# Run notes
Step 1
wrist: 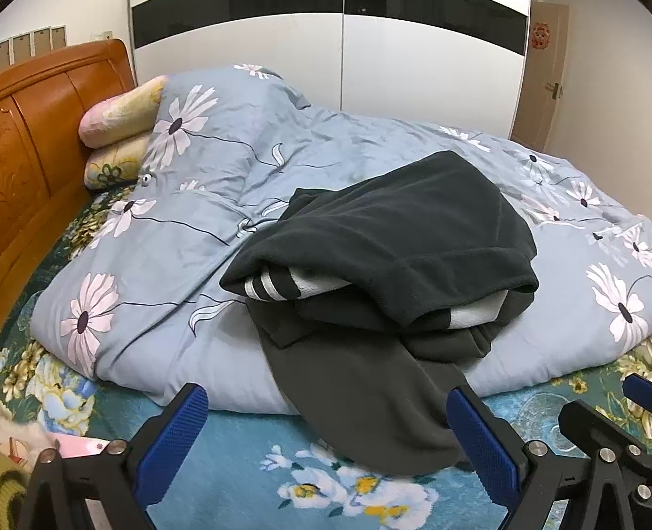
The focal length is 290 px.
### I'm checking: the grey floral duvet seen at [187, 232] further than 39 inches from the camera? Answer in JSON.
{"value": false}

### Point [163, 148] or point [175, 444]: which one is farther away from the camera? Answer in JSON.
{"value": "point [163, 148]"}

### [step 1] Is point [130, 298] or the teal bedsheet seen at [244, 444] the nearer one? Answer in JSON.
{"value": "teal bedsheet seen at [244, 444]"}

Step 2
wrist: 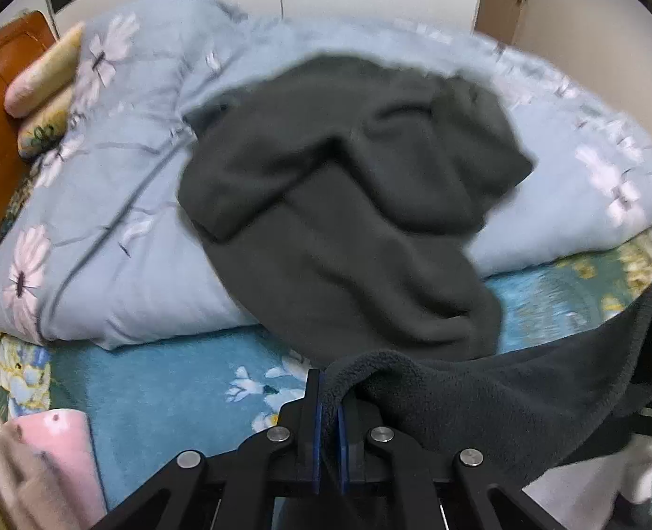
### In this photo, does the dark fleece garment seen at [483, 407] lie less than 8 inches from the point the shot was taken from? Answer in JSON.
{"value": true}

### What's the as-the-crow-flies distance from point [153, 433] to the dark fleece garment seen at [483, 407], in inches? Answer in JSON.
{"value_in": 10.6}

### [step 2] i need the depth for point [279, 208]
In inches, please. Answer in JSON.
{"value_in": 8.7}

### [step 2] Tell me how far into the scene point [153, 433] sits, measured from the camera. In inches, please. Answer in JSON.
{"value_in": 7.9}

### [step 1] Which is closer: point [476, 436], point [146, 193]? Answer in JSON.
{"value": "point [476, 436]"}

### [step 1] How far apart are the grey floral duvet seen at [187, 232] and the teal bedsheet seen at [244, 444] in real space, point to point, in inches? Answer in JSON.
{"value_in": 12.6}

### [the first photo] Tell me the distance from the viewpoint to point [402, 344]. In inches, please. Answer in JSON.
{"value_in": 10.8}

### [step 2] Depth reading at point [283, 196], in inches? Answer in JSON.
{"value_in": 8.7}

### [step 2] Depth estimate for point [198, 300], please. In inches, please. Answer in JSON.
{"value_in": 9.4}

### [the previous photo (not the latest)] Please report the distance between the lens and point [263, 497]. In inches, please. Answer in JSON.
{"value_in": 8.8}

